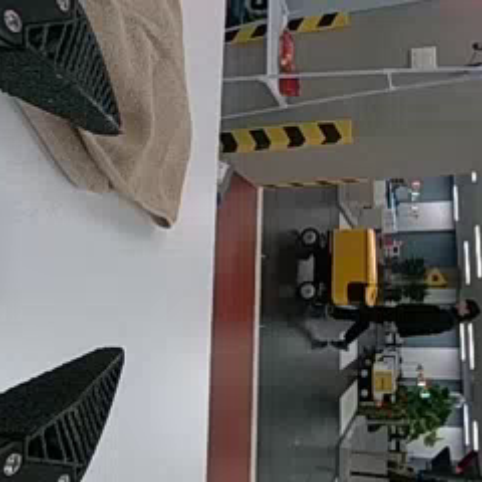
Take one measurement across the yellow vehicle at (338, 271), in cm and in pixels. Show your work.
Physical span: about 71.7 cm
Endpoints: (338, 229), (338, 304)
Span in pixels = 304 - 229 = 75 px
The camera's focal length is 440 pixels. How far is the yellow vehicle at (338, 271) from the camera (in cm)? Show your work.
Distance = focal length * physical span / span in pixels = 440 * 71.7 / 75 = 420.6 cm
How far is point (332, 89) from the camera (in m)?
2.220
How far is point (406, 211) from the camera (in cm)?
1346.0
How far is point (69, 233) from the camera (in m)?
0.360
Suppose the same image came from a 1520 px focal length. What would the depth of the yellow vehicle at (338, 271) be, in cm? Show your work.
Distance = focal length * physical span / span in pixels = 1520 * 71.7 / 75 = 1453.1 cm
